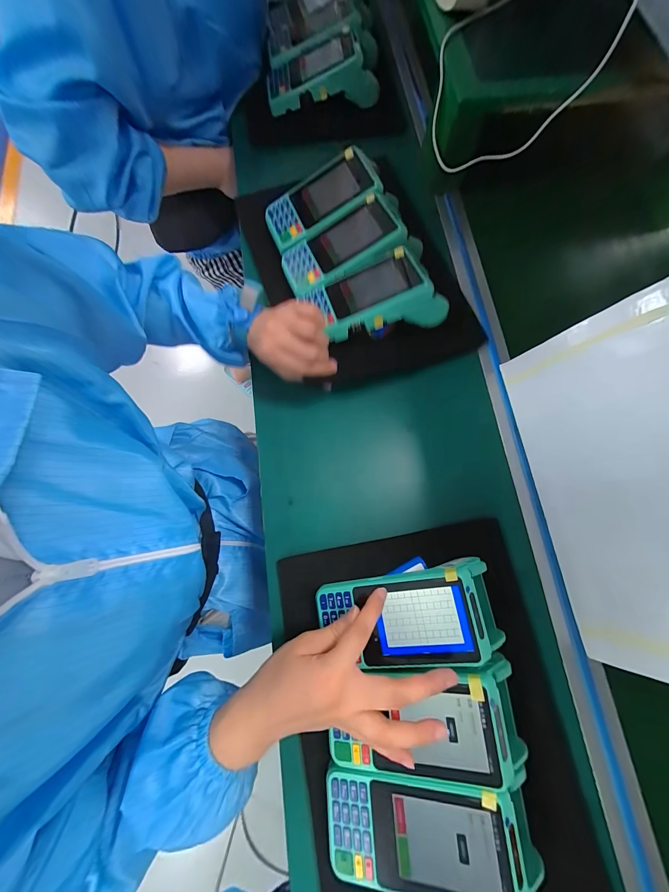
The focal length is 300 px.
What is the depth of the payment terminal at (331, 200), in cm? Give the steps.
Edge pixels: (269, 232), (374, 163)
True span ≈ 16.5 cm
Span in the image = √((374 − 269)² + (232 − 163)²) = 126 px
Depth = focal length × true span / span in the image = 300 × 16.5 / 126 = 39.3 cm
